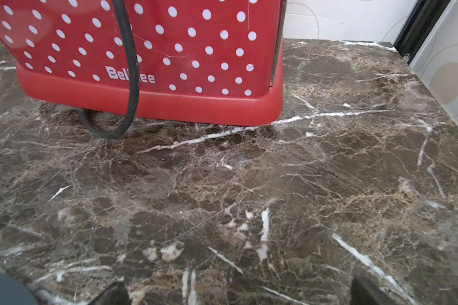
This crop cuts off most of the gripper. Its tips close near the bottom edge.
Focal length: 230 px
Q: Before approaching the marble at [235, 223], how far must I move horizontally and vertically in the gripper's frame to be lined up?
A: 0.005 m to the left and 0.034 m down
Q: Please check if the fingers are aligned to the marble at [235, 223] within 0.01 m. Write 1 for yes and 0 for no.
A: 0
